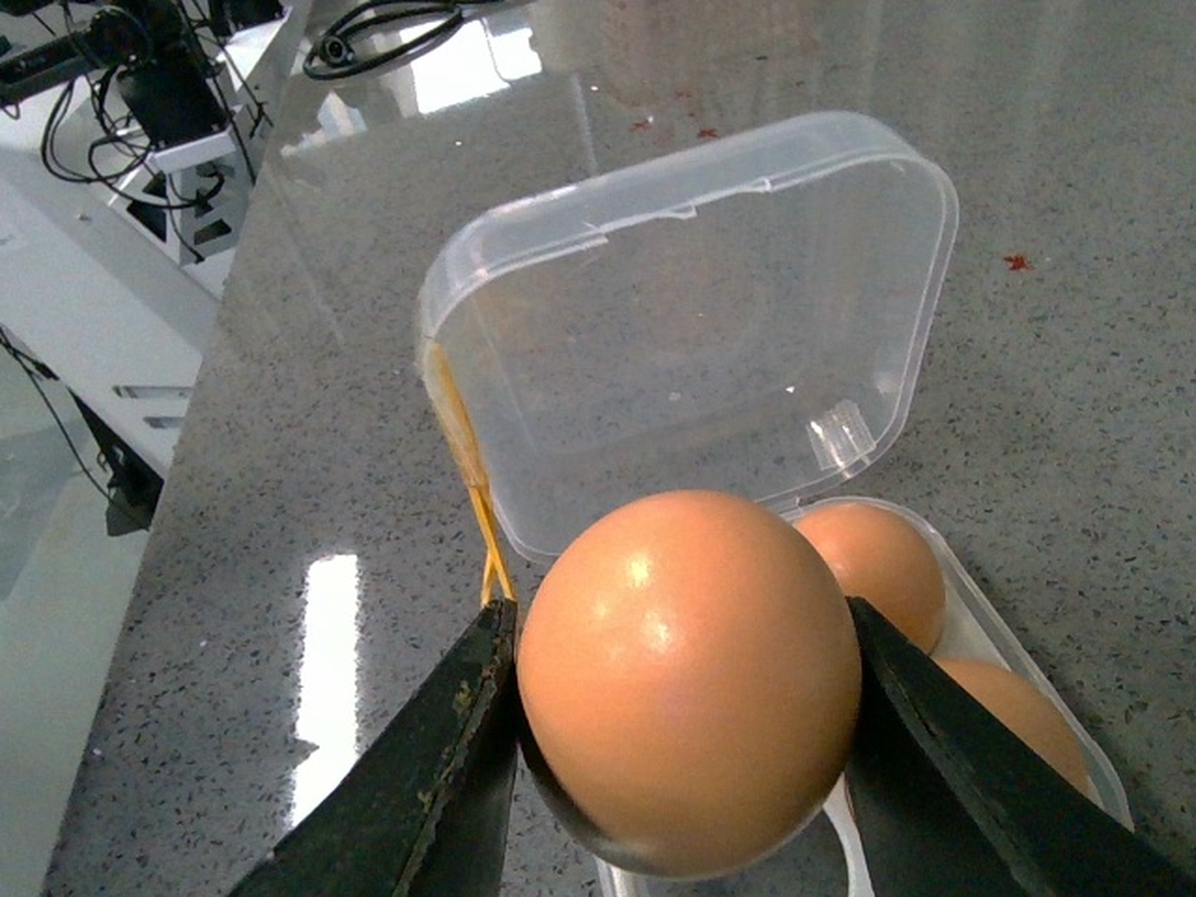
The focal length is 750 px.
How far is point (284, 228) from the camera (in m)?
0.483
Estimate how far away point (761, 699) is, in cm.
7.5
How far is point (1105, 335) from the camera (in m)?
0.271
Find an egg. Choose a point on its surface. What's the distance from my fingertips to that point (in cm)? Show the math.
Where the fingertips would meet: at (658, 624), depth ≈ 10.0 cm
Egg: at (686, 664), depth ≈ 7.6 cm
Forward = object depth - fingertip depth = 7.6 - 10.0 = -2.4 cm
Right of the fingertips ≈ 0.1 cm
Down from the fingertips ≈ -0.1 cm
Straight-line distance = √(forward² + right² + down²) = √((-2.4)² + 0.1² + (-0.1)²) = 2.4 cm
